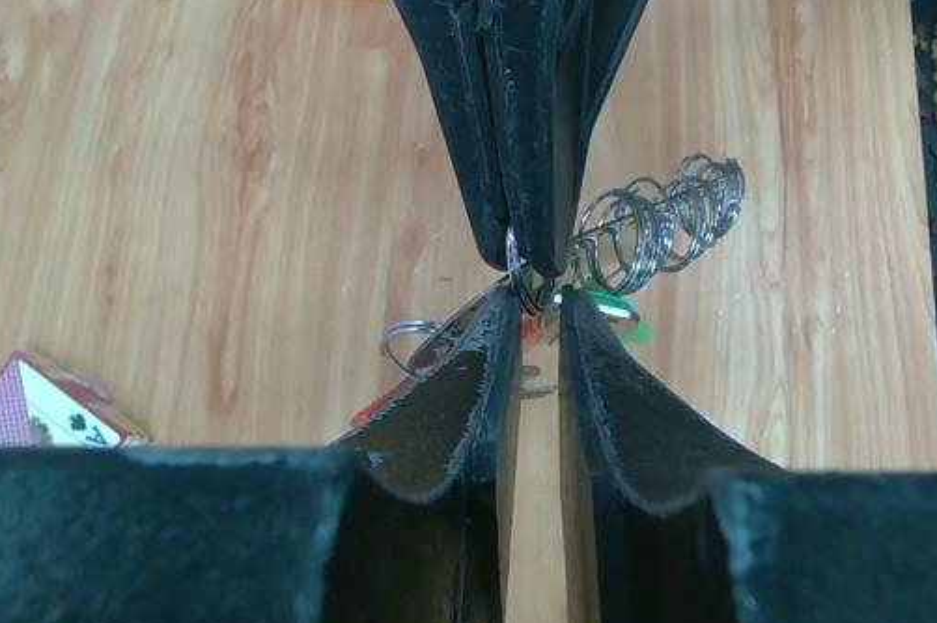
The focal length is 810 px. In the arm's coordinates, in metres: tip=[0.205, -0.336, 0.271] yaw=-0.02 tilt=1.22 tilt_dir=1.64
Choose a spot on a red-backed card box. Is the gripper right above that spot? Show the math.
Red-backed card box: at (47, 407)
Spot straight below the gripper: (654, 409)
Error right in the image: about -0.315 m
Error up in the image: about -0.002 m
Image right, in the arm's axes = (cos(yaw), sin(yaw)) = (cos(-0.02), sin(-0.02)) = (1.000, -0.020)
Image up, in the arm's axes = (-sin(yaw), cos(yaw)) = (0.020, 1.000)
Move = error right * image right + error up * image up = -0.315 * (1.000, -0.020) + (-0.002) * (0.020, 1.000) = (-0.315, 0.004) m
Target = tip + move = (0.205, -0.336) + (-0.315, 0.004) = (-0.110, -0.332) m
Length of the move = sqrt((-0.315)^2 + 0.004^2) = 0.315 m
Lined up (within 0.02 m)? 0.315 >= 0.02, so no
